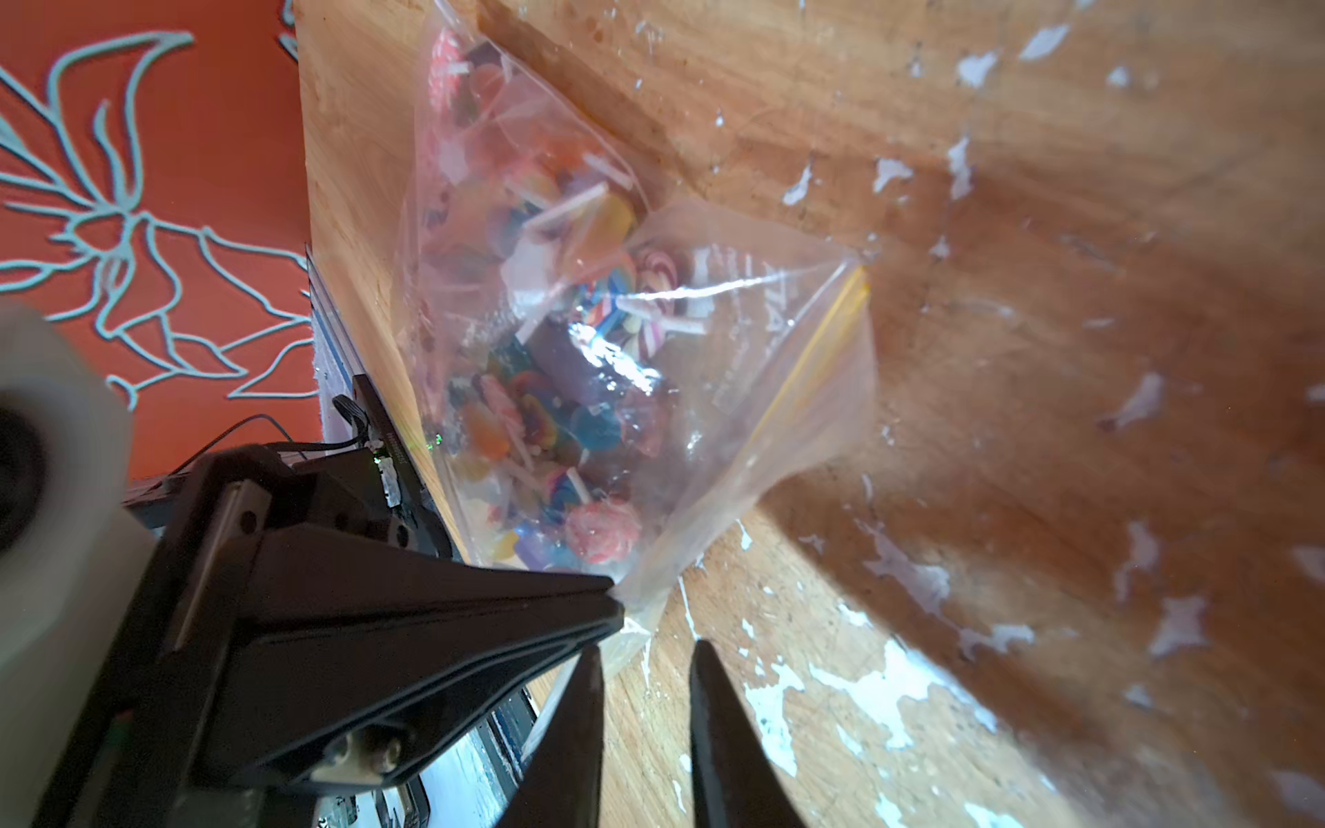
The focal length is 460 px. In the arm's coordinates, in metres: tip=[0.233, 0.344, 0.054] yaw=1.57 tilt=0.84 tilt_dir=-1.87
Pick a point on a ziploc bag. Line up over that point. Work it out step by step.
Ziploc bag: pixel (637, 352)
Spot straight below the gripper: (762, 584)
Gap right in the picture ≈ -0.035 m
Gap up in the picture ≈ 0.054 m
Picture right, in the arm's axes = (cos(yaw), sin(yaw)) = (cos(1.57), sin(1.57)) = (0.001, 1.000)
Picture up, in the arm's axes = (-sin(yaw), cos(yaw)) = (-1.000, 0.001)
Move = gap right × picture right + gap up × picture up = -0.035 × (0.001, 1.000) + 0.054 × (-1.000, 0.001) = (-0.054, -0.035) m
New position = tip + move = (0.233, 0.344) + (-0.054, -0.035) = (0.179, 0.309) m
Distance to move = √((-0.054)² + (-0.035)²) = 0.064 m
Lined up before the move (within 0.02 m)? 0.064 ≥ 0.02, so no
